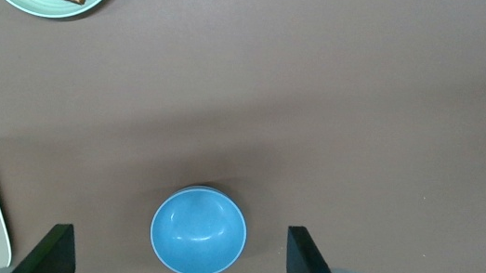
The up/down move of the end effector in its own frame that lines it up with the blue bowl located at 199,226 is 16 centimetres down.
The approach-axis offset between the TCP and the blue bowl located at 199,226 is 37 centimetres.
